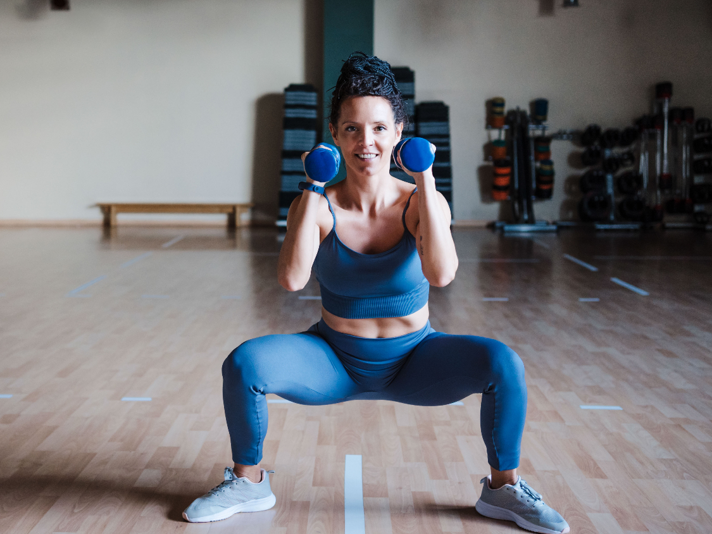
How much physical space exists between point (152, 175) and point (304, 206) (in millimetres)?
7626

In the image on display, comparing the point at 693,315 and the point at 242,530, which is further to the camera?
the point at 693,315

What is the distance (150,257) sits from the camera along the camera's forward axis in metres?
5.89

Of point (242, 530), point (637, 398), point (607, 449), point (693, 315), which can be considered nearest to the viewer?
point (242, 530)

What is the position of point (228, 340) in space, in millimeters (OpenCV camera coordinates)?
(-625, 362, 3215)

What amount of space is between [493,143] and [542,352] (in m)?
5.88

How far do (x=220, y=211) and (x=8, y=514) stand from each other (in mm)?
7219

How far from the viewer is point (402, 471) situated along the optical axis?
1.88 m

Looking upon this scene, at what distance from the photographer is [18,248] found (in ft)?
21.0

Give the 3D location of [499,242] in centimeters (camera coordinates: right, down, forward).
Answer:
(156, -27, 713)

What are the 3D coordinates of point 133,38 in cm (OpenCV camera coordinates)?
(-286, -294, 842)

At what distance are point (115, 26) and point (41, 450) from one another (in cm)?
768

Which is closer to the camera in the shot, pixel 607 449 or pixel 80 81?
pixel 607 449

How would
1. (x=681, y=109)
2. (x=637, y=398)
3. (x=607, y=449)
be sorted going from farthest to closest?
(x=681, y=109) → (x=637, y=398) → (x=607, y=449)

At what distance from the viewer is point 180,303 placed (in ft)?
13.3

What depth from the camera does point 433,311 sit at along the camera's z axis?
3.88 m

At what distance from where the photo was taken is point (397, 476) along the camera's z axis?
1.85 meters

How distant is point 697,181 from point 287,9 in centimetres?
576

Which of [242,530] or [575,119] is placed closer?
[242,530]

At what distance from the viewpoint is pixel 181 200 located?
8.70 m

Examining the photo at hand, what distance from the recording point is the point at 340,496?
1741mm

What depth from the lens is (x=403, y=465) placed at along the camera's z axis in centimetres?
192

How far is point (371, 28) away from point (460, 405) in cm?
677
